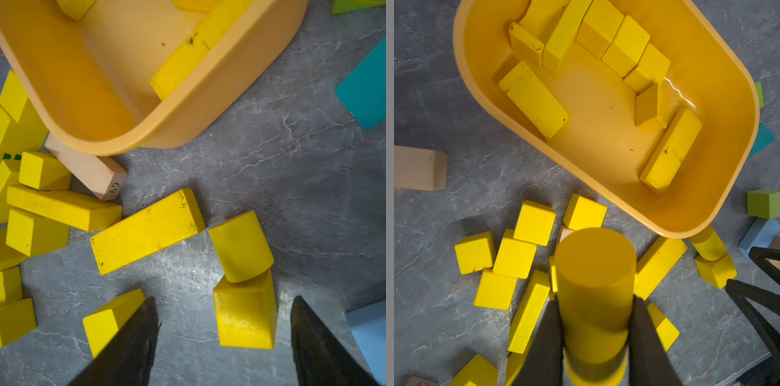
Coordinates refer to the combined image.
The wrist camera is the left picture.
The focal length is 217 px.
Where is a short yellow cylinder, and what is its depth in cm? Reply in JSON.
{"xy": [240, 248], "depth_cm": 11.8}
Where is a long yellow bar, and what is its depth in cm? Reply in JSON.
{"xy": [147, 230], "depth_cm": 15.1}
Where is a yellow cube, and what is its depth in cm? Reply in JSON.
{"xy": [245, 314], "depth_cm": 11.5}
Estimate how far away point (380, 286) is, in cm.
12.1
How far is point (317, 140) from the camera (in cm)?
13.0
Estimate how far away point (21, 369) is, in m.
0.221
